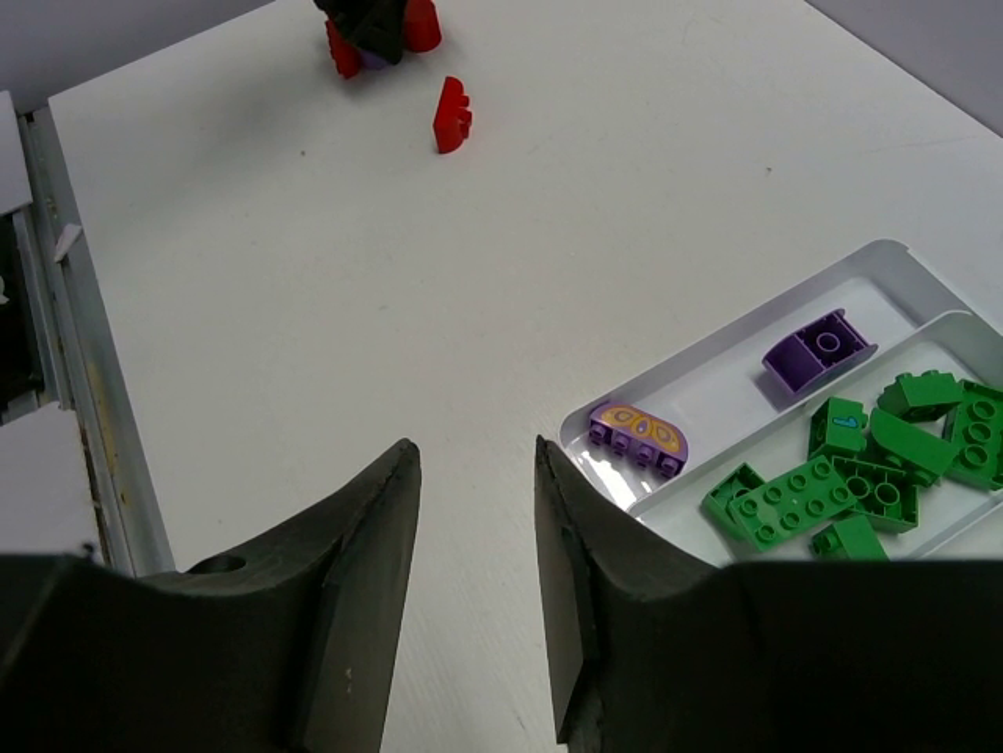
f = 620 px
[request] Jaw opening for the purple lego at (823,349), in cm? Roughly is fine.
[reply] Approximately 4 cm.
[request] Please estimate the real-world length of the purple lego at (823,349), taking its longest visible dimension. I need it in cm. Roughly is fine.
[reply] 5 cm.
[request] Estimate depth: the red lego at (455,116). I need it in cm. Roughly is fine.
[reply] Estimated at 52 cm.
